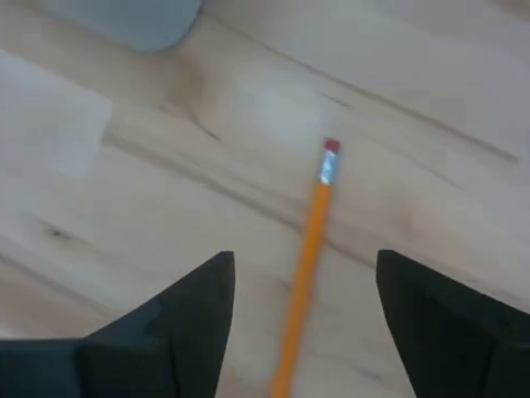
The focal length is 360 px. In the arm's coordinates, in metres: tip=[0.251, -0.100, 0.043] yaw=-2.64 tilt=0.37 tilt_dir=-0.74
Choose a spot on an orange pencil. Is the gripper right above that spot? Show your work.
Orange pencil: at (300, 296)
Spot straight below the gripper: (308, 239)
Error right in the image ≈ -0.004 m
Error up in the image ≈ -0.028 m
Image right, in the arm's axes = (cos(yaw), sin(yaw)) = (cos(-2.64), sin(-2.64)) = (-0.877, -0.481)
Image up, in the arm's axes = (-sin(yaw), cos(yaw)) = (0.481, -0.877)
Move = error right * image right + error up * image up = -0.004 * (-0.877, -0.481) + (-0.028) * (0.481, -0.877) = (-0.010, 0.026) m
Goal = tip + move = (0.251, -0.100) + (-0.010, 0.026) = (0.241, -0.074) m
Length of the move = sqrt((-0.010)^2 + 0.026^2) = 0.028 m
Lined up (within 0.02 m)? 0.028 >= 0.02, so no
